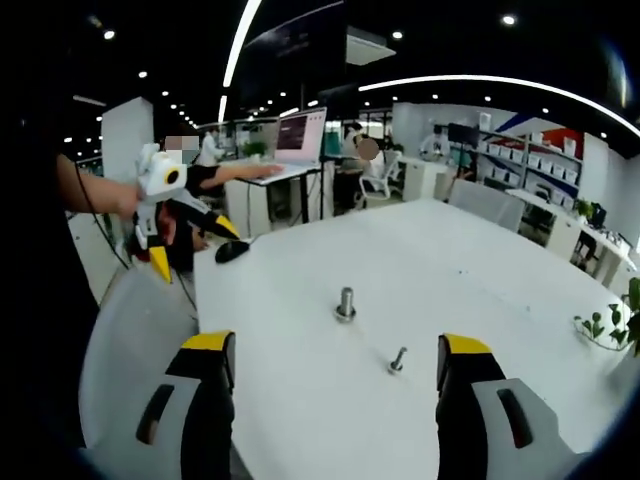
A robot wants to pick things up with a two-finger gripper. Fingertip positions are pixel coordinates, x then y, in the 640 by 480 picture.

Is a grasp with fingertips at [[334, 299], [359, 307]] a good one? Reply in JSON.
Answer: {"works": true}

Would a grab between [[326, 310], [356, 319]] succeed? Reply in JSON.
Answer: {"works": false, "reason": "misses"}

